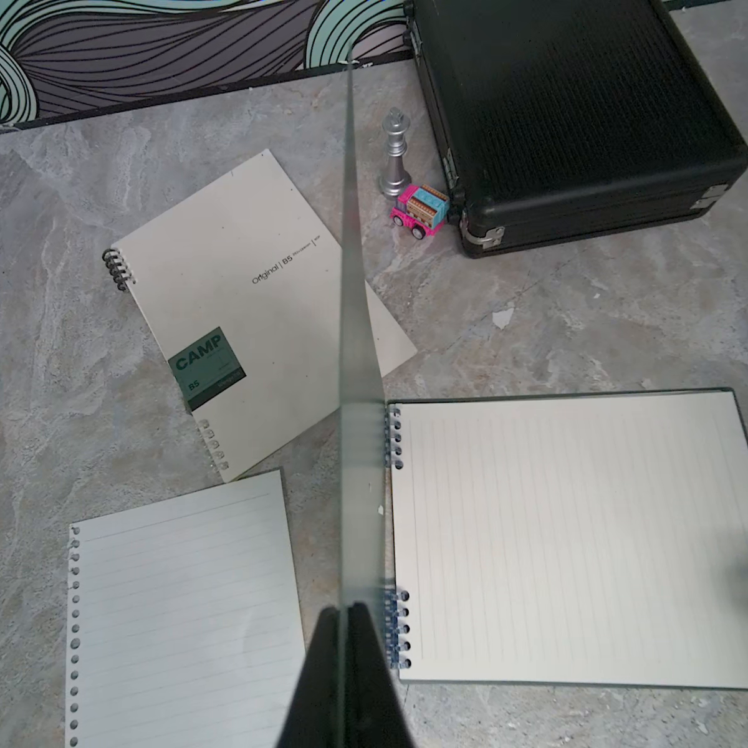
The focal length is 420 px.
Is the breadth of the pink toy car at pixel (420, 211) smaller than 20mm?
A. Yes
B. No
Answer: B. No
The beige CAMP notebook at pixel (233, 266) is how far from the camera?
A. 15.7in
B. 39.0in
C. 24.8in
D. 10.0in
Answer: A. 15.7in
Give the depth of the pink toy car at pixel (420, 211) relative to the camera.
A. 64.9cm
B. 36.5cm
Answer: B. 36.5cm
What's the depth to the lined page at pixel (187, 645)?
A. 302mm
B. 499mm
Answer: A. 302mm
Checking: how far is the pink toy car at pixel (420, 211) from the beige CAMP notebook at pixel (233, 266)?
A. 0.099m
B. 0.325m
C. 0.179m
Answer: C. 0.179m
